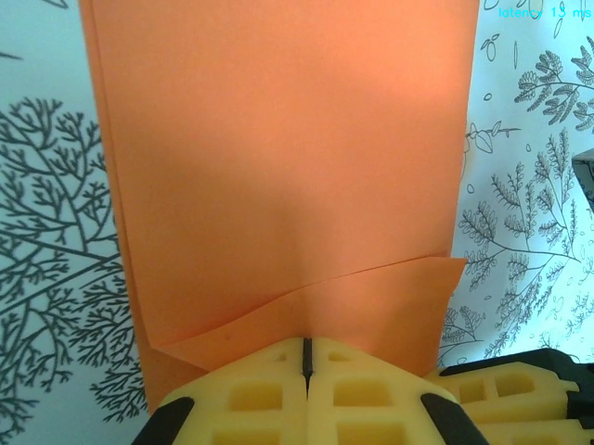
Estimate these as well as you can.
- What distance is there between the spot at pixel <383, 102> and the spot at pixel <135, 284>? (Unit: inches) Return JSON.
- {"value_in": 2.8}
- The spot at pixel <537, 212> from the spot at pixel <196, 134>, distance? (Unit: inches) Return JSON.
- {"value_in": 5.9}
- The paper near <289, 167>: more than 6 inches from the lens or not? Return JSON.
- {"value": false}
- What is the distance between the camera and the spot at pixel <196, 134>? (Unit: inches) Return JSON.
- {"value_in": 2.7}
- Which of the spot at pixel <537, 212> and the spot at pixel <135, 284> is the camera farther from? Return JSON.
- {"value": "spot at pixel <537, 212>"}
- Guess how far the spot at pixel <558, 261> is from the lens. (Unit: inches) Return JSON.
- {"value_in": 7.0}
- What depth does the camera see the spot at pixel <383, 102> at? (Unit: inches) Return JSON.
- {"value_in": 3.6}
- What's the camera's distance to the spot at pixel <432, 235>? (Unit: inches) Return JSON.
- {"value_in": 4.5}
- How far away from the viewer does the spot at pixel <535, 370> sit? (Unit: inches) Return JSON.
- {"value_in": 4.2}
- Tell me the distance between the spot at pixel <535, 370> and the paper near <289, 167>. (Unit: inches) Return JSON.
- {"value_in": 3.8}
